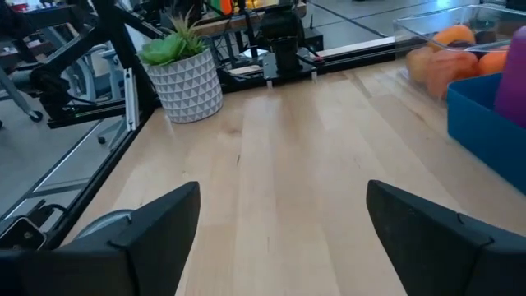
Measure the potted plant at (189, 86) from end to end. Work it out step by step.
Real size ≈ 17.0 cm
Edge pixels: (166, 36), (204, 117)
Size in pixels = √((204 - 166)² + (117 - 36)²) = 89 px
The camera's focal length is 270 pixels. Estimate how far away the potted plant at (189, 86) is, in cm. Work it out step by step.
Depth = focal length · real size / size in pixels = 270 · 17.0 / 89 = 51.6 cm
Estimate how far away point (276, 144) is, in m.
0.43
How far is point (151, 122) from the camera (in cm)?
59.9
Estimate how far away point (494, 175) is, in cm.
29.0
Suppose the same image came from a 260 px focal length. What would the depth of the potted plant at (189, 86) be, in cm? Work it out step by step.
Depth = focal length · real size / size in pixels = 260 · 17.0 / 89 = 49.7 cm
